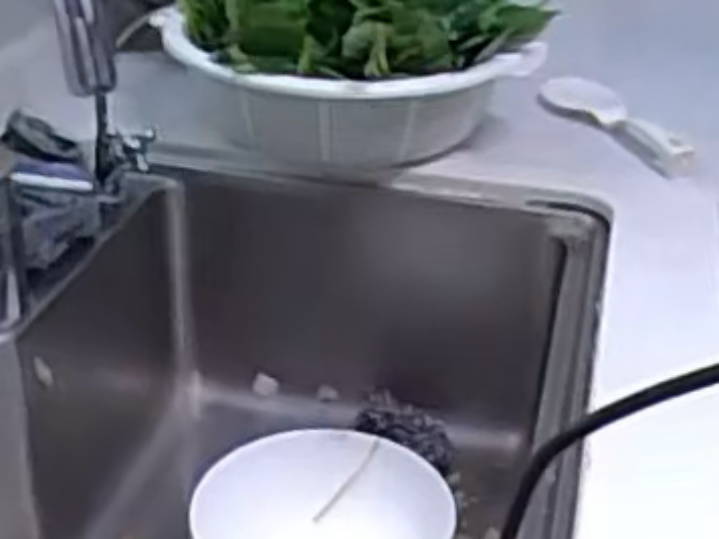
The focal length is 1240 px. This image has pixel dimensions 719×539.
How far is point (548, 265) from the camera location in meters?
1.01

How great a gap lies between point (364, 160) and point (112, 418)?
0.31 meters

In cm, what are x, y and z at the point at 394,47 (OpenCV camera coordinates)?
(2.5, -15.8, 88.8)

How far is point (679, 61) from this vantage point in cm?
153.9

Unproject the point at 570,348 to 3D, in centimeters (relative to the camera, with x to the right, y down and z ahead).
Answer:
(14.3, 5.3, 84.1)

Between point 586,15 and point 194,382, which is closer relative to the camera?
point 194,382

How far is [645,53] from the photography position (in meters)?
1.53

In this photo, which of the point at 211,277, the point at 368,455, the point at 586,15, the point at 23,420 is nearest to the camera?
the point at 23,420

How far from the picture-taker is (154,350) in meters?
1.06

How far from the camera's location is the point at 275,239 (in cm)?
103.2

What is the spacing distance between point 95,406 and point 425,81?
1.293 ft

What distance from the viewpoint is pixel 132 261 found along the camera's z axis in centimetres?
102.6

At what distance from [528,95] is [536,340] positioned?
0.22 meters

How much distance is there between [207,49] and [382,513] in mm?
377

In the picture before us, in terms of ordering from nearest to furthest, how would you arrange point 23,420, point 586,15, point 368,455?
point 23,420, point 368,455, point 586,15

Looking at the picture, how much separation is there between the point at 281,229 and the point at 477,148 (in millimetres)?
176

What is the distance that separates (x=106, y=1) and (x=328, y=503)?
500mm

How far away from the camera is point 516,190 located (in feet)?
3.19

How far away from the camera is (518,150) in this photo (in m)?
1.02

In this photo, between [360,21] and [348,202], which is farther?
[348,202]

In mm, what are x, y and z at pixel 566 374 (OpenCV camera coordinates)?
(136, 69, 817)

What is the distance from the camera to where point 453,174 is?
3.223 ft

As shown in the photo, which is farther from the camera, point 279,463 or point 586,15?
point 586,15
